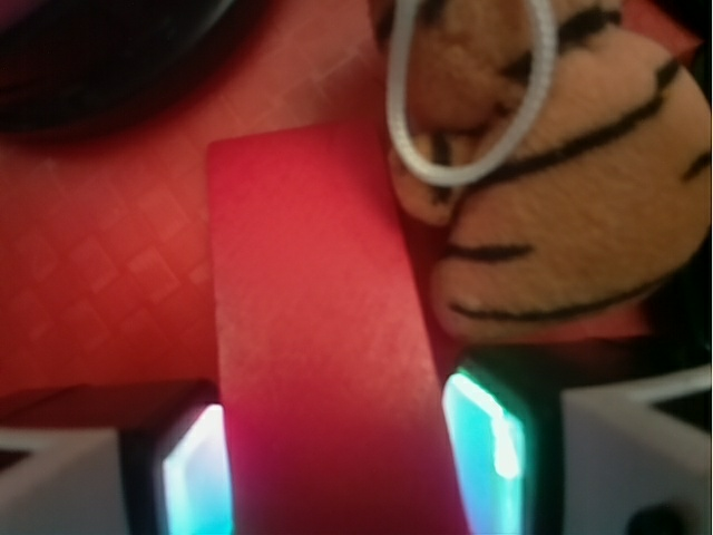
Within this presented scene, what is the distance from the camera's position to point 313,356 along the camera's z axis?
2.17 inches

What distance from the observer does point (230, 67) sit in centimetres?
6.5

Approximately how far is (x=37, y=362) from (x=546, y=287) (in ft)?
0.279

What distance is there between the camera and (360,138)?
0.204 feet

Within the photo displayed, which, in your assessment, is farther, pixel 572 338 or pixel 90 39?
pixel 572 338

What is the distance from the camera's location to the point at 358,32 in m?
0.066

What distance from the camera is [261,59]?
0.065 meters

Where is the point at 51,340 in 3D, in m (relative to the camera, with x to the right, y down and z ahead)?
(-0.053, 0.012, 0.064)

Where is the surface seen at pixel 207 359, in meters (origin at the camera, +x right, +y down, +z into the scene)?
(-0.024, 0.016, 0.066)

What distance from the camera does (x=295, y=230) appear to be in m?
0.059

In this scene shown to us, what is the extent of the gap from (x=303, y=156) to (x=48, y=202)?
48 millimetres

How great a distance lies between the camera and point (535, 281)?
0.140ft

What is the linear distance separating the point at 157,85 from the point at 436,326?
0.200 feet

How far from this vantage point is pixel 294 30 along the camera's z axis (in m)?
0.065

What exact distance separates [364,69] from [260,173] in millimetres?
28

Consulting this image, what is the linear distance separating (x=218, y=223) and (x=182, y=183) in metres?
0.013

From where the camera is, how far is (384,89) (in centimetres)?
6.6

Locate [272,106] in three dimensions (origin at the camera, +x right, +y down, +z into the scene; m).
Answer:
(-0.012, -0.030, 0.065)

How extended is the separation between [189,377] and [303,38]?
65mm
